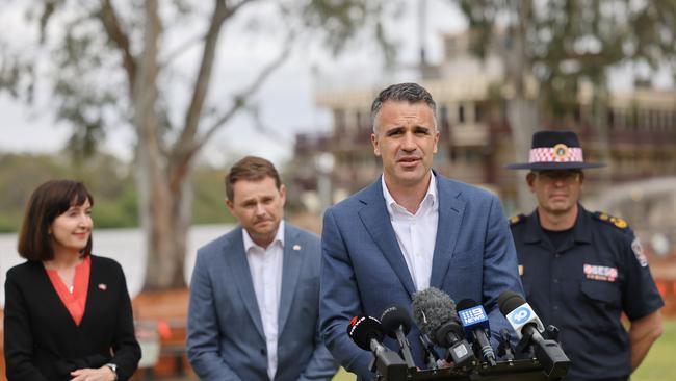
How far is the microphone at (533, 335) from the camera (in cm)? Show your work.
Edge pixels: (500, 293), (565, 374)
Actual size across the view ≈ 29.8 cm
Size in pixels = √((565 - 500)² + (374 - 293)²) = 104 px
Focal length ≈ 1090 px
Depth = focal length · actual size / size in pixels = 1090 · 29.8 / 104 = 312.3 cm
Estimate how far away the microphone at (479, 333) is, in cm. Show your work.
Edge pixels: (464, 299), (495, 365)
Actual size across the view ≈ 20.7 cm
Size in pixels = √((495 - 464)² + (365 - 299)²) = 73 px
Depth = focal length · actual size / size in pixels = 1090 · 20.7 / 73 = 309.1 cm
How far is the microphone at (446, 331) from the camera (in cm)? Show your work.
Edge pixels: (426, 288), (456, 366)
Actual size across the view ≈ 23.7 cm
Size in pixels = √((456 - 426)² + (366 - 288)²) = 84 px
Depth = focal length · actual size / size in pixels = 1090 · 23.7 / 84 = 307.5 cm
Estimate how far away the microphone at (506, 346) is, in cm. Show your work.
Edge pixels: (502, 328), (509, 361)
Actual size across the view ≈ 10.2 cm
Size in pixels = √((509 - 502)² + (361 - 328)²) = 34 px
Depth = focal length · actual size / size in pixels = 1090 · 10.2 / 34 = 327.0 cm
